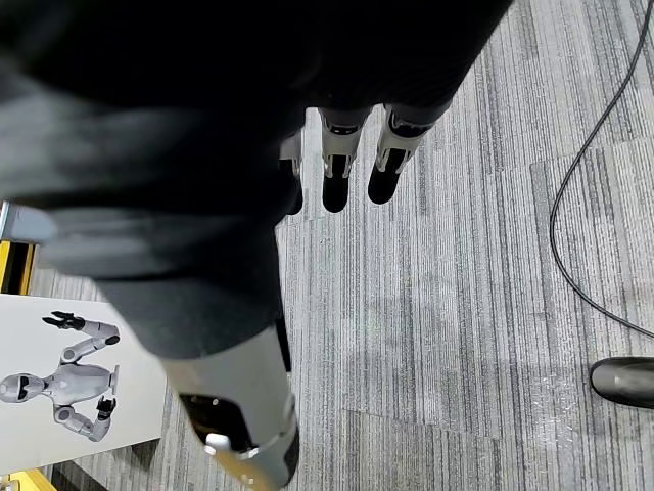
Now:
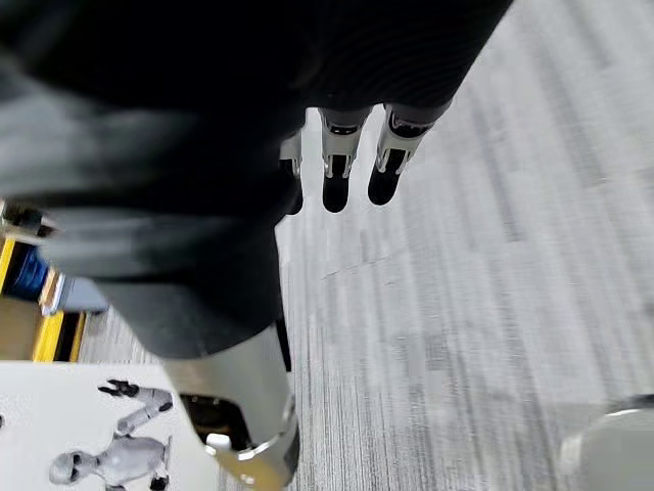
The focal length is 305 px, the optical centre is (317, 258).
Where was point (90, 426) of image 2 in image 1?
[37, 352]
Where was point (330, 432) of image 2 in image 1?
hidden
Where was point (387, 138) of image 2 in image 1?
on the gripper
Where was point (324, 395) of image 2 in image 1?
hidden
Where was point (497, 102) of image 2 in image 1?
hidden
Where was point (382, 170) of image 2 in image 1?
on the gripper
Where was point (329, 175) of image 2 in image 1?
on the gripper
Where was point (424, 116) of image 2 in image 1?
on the gripper
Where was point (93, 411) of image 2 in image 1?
[39, 339]
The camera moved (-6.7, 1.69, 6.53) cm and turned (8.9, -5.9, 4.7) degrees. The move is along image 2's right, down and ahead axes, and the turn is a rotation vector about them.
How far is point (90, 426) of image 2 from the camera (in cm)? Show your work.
Same point in image 1: (37, 352)
Lens distortion: small
Without the rotation = (37, 352) rotated by (-8.9, 5.9, -4.7) degrees = (85, 418)
Shift in y = 418 - 426 = -8 px, too small to triangulate
Depth by eye ≈ 71.8 cm
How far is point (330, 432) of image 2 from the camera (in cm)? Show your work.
Same point in image 1: hidden, so can't triangulate
Depth by eye ≈ 68.1 cm
